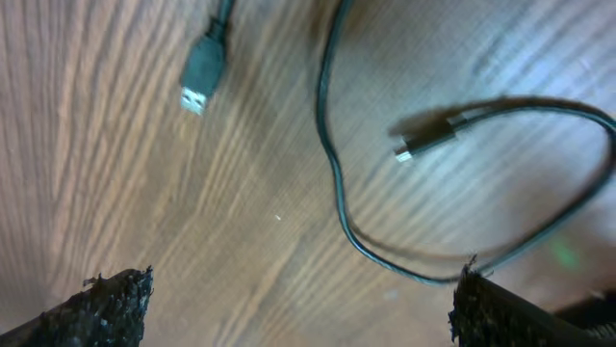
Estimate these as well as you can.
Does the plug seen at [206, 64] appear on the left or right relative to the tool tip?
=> Left.
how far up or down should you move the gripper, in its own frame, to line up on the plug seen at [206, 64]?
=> 5.7 centimeters up.
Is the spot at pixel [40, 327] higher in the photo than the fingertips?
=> No.
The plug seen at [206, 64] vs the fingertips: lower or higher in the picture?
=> Higher.
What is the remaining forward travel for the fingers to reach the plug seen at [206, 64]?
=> 7.9 centimeters.
